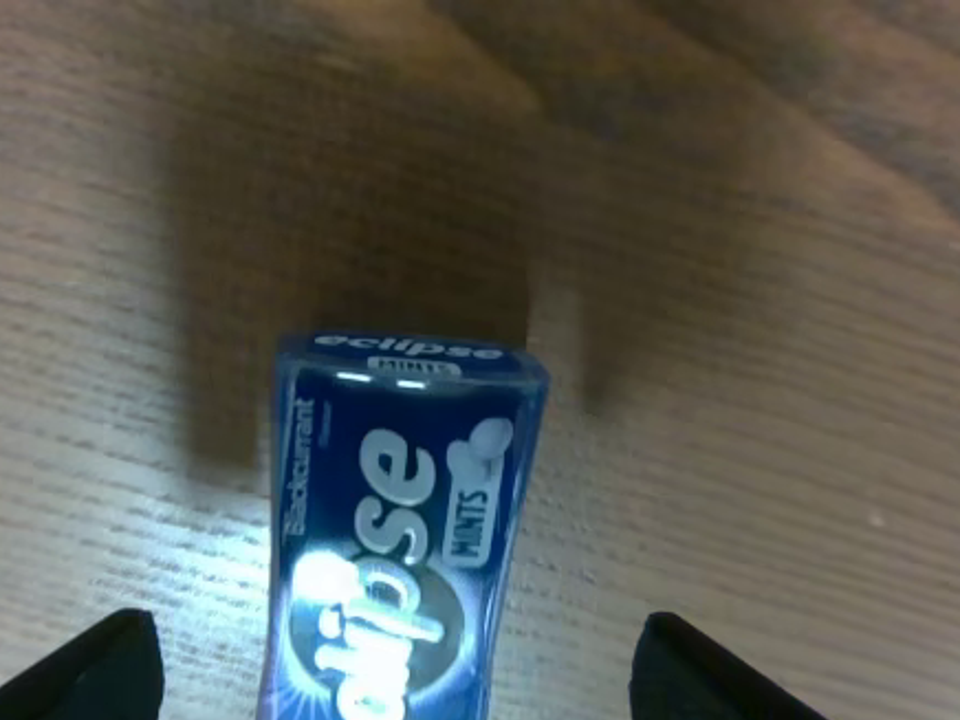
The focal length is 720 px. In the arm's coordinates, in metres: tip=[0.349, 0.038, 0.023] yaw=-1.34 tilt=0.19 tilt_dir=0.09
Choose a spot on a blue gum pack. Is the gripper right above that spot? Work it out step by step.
Blue gum pack: at (408, 417)
Where the gripper would land: (381, 601)
Error right in the picture ≈ 0.003 m
Error up in the picture ≈ 0.029 m
Picture right, in the arm's axes = (cos(yaw), sin(yaw)) = (cos(-1.34), sin(-1.34)) = (0.229, -0.973)
Picture up, in the arm's axes = (-sin(yaw), cos(yaw)) = (0.973, 0.229)
Move = error right * picture right + error up * picture up = 0.003 * (0.229, -0.973) + 0.029 * (0.973, 0.229) = (0.029, 0.004) m
Target = tip + move = (0.349, 0.038) + (0.029, 0.004) = (0.378, 0.042) m
Length of the move = sqrt(0.029^2 + 0.004^2) = 0.029 m
Lined up (within 0.02 m)? 0.029 >= 0.02, so no
